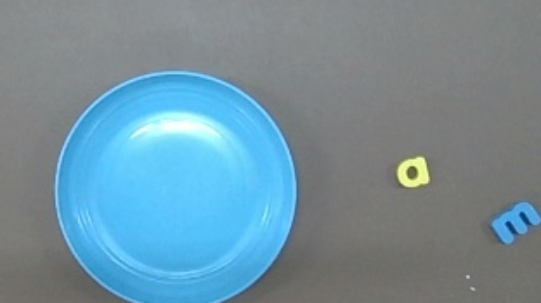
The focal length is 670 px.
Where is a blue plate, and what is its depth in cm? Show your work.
Pixel: (174, 170)
Edge pixels: (56, 190), (295, 190)
Size in the image = 295 - 56 = 239 px
True size ≈ 19.7 cm
Distance from the camera = focal length × true size / size in the image = 670 × 19.7 / 239 = 55.2 cm
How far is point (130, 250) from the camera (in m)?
0.57
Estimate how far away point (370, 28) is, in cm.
55.8
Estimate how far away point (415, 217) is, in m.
0.57
